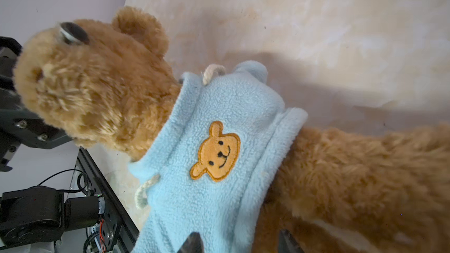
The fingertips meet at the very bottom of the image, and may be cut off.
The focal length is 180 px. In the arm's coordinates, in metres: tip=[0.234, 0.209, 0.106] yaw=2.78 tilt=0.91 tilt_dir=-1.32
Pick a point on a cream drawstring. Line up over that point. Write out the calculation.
Cream drawstring: pixel (213, 67)
Spot straight below the gripper: (237, 239)
Error right in the image ≈ -0.027 m
Error up in the image ≈ 0.111 m
Image right, in the arm's axes = (cos(yaw), sin(yaw)) = (cos(2.78), sin(2.78)) = (-0.935, 0.354)
Image up, in the arm's axes = (-sin(yaw), cos(yaw)) = (-0.354, -0.935)
Move = error right × image right + error up × image up = -0.027 × (-0.935, 0.354) + 0.111 × (-0.354, -0.935) = (-0.014, -0.113) m
Goal = tip + move = (0.234, 0.209) + (-0.014, -0.113) = (0.220, 0.096) m
Distance to move = √((-0.014)² + (-0.113)²) = 0.114 m
Lined up before the move (within 0.02 m)? 0.114 ≥ 0.02, so no
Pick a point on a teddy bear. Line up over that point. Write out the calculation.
Teddy bear: pixel (429, 222)
Spot straight below the gripper: (237, 239)
Error right in the image ≈ 0.080 m
Error up in the image ≈ 0.012 m
Image right, in the arm's axes = (cos(yaw), sin(yaw)) = (cos(2.78), sin(2.78)) = (-0.935, 0.354)
Image up, in the arm's axes = (-sin(yaw), cos(yaw)) = (-0.354, -0.935)
Move = error right × image right + error up × image up = 0.080 × (-0.935, 0.354) + 0.012 × (-0.354, -0.935) = (-0.079, 0.017) m
Goal = tip + move = (0.234, 0.209) + (-0.079, 0.017) = (0.155, 0.226) m
Distance to move = √((-0.079)² + 0.017²) = 0.081 m
Lined up before the move (within 0.02 m)? 0.081 ≥ 0.02, so no
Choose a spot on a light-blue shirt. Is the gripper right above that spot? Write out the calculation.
Light-blue shirt: pixel (230, 116)
Spot straight below the gripper: (237, 239)
Error right in the image ≈ -0.006 m
Error up in the image ≈ 0.067 m
Image right, in the arm's axes = (cos(yaw), sin(yaw)) = (cos(2.78), sin(2.78)) = (-0.935, 0.354)
Image up, in the arm's axes = (-sin(yaw), cos(yaw)) = (-0.354, -0.935)
Move = error right × image right + error up × image up = -0.006 × (-0.935, 0.354) + 0.067 × (-0.354, -0.935) = (-0.018, -0.065) m
Goal = tip + move = (0.234, 0.209) + (-0.018, -0.065) = (0.216, 0.144) m
Distance to move = √((-0.018)² + (-0.065)²) = 0.067 m
Lined up (within 0.02 m)? 0.067 ≥ 0.02, so no
